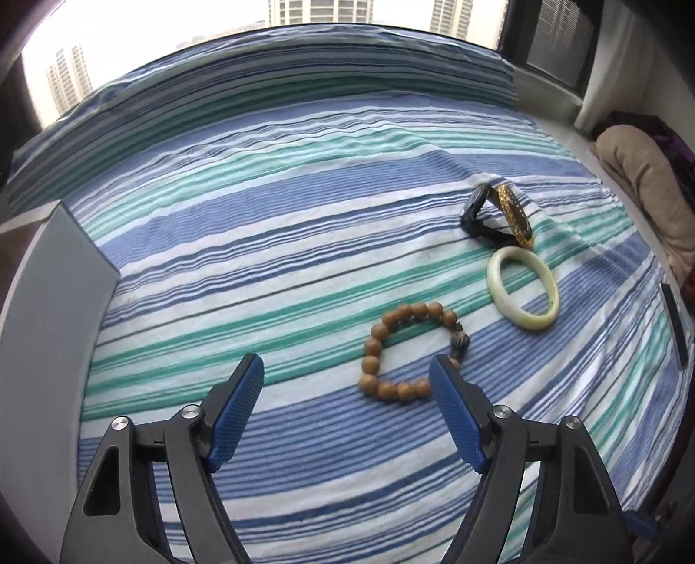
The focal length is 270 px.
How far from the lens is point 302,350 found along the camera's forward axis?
0.165 m

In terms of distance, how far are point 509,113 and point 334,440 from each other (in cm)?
68.6

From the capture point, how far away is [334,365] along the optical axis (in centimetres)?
16.1

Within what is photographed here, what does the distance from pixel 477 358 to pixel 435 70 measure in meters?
0.527

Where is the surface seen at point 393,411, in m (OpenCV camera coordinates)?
(0.029, 0.075, 0.147)

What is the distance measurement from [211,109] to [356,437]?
1.535 feet

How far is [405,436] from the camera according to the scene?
13.9 cm

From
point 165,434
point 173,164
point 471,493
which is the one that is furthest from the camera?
point 173,164

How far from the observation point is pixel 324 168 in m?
0.259

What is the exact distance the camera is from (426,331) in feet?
0.572

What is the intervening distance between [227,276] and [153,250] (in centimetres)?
9.2

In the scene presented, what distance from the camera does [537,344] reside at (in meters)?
0.169

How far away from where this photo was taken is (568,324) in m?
0.178

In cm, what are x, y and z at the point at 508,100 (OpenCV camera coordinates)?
(40.6, -46.3, 44.8)

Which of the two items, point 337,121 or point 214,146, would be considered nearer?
point 214,146

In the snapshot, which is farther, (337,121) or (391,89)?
(391,89)

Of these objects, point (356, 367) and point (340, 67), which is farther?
point (340, 67)

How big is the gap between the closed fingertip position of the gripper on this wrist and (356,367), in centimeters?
3.4

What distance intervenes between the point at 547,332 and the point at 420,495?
0.524ft

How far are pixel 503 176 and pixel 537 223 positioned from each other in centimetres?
9.0

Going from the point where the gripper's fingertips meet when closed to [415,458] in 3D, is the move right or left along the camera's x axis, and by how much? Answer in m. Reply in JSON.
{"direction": "right", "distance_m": 0.042}

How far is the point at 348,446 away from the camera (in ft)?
0.445

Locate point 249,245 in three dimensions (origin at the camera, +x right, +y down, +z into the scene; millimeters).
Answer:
(-77, -33, 205)

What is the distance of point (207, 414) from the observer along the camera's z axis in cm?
6.7

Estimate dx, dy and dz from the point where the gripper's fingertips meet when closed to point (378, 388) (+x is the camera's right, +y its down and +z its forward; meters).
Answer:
(0.020, 0.025, 0.018)

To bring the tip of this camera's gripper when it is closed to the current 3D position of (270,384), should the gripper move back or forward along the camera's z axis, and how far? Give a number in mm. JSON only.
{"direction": "forward", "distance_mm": 22}

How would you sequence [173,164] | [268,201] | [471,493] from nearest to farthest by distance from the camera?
[471,493]
[268,201]
[173,164]
